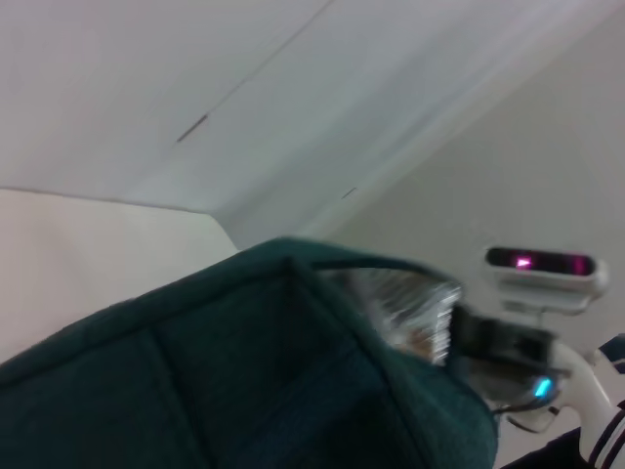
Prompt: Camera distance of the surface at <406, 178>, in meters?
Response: Around 1.471 meters.

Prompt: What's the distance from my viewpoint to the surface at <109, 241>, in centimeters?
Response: Estimated at 60.1 centimeters.

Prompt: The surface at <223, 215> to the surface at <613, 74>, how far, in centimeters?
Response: It's about 100.0 centimeters.

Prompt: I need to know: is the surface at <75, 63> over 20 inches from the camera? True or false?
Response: false

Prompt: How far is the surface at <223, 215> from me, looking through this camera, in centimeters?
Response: Looks like 92.2 centimeters.

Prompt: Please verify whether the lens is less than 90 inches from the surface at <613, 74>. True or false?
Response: true

